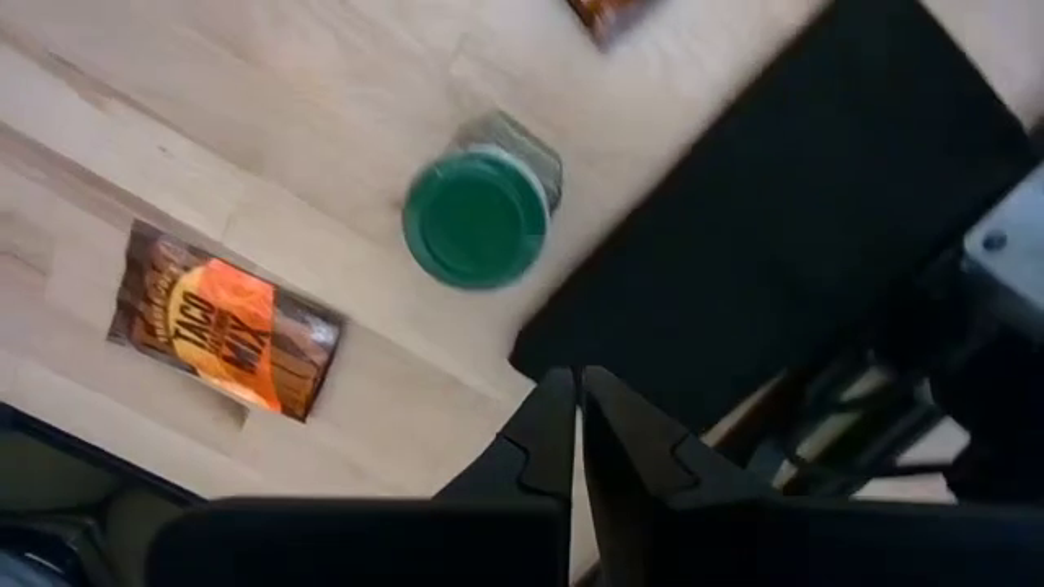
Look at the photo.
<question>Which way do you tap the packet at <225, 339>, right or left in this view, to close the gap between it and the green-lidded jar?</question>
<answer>right</answer>
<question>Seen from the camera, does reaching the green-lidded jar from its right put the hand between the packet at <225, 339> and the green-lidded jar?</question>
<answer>no</answer>
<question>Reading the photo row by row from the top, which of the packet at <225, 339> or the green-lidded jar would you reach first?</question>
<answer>the green-lidded jar</answer>
